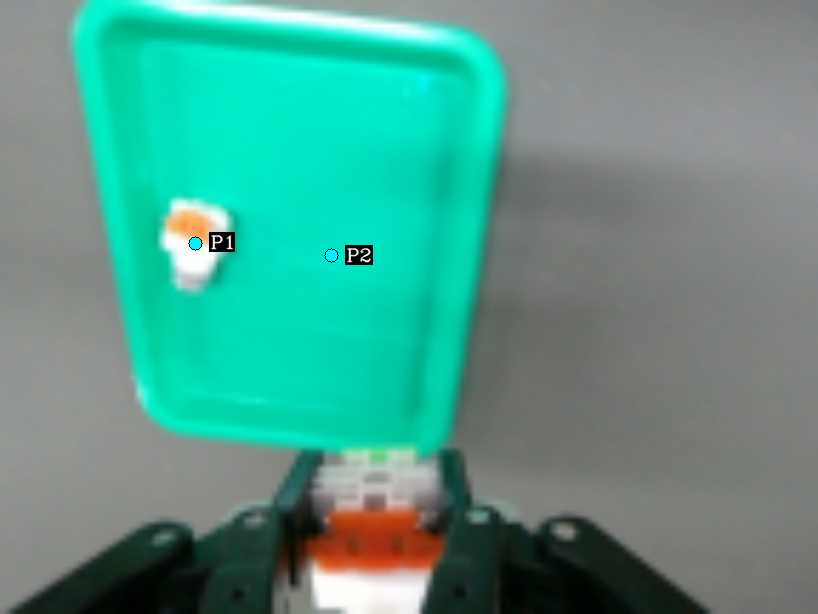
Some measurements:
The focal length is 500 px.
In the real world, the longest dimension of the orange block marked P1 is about 0.066 m.
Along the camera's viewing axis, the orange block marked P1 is 0.352 m out.
